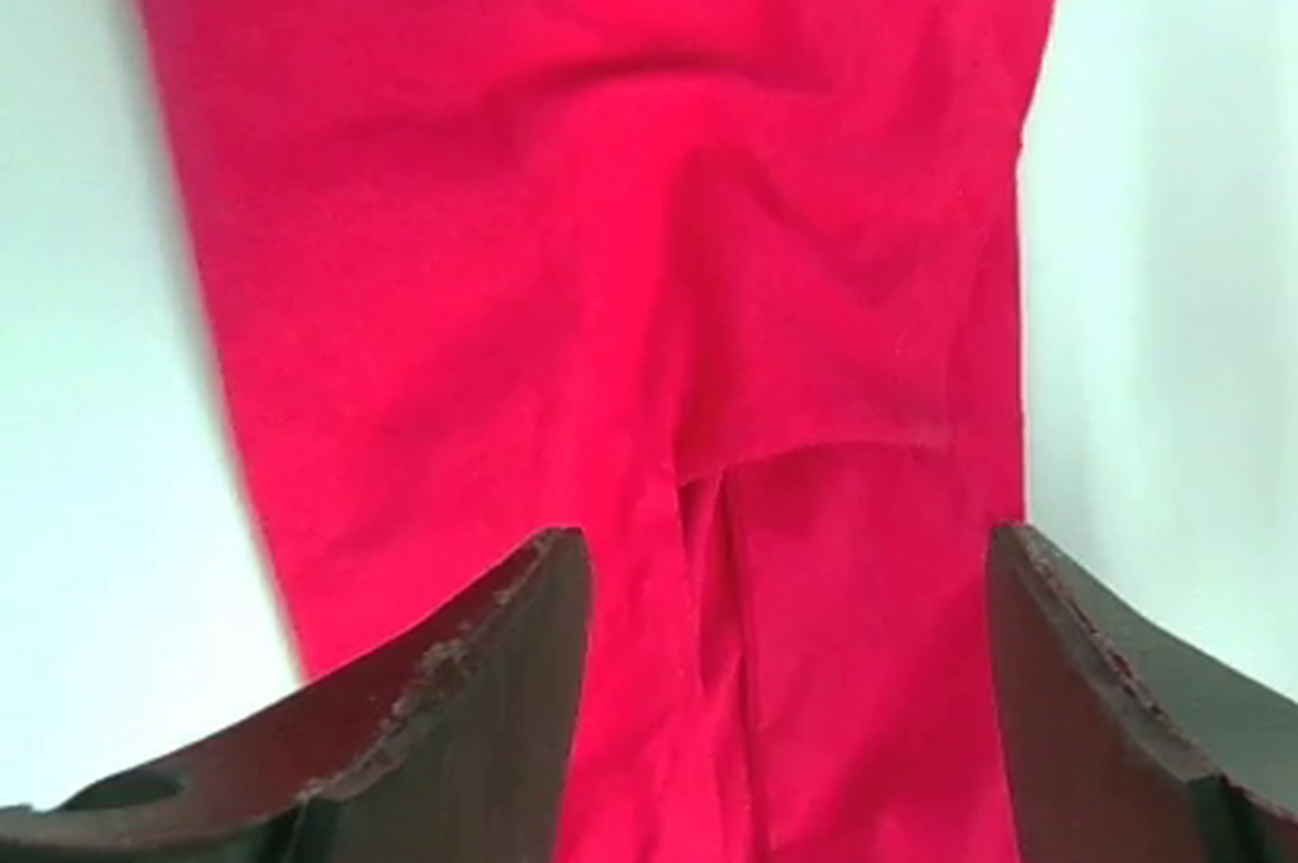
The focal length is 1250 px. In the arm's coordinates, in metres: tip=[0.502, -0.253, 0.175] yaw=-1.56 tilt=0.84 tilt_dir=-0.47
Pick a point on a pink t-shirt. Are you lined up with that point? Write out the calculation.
Pink t-shirt: at (631, 113)
Where the gripper would land if lowered vertically: (480, 390)
Gap right in the picture ~ 0.038 m
Gap up in the picture ~ 0.063 m
Picture right, in the arm's axes = (cos(yaw), sin(yaw)) = (cos(-1.56), sin(-1.56)) = (0.011, -1.000)
Picture up, in the arm's axes = (-sin(yaw), cos(yaw)) = (1.000, 0.011)
Move = gap right * picture right + gap up * picture up = 0.038 * (0.011, -1.000) + 0.063 * (1.000, 0.011) = (0.063, -0.037) m
New position = tip + move = (0.502, -0.253) + (0.063, -0.037) = (0.565, -0.290) m
Length of the move = sqrt(0.063**2 + (-0.037)**2) = 0.073 m
Lined up (within 0.02 m)? 0.073 >= 0.02, so no
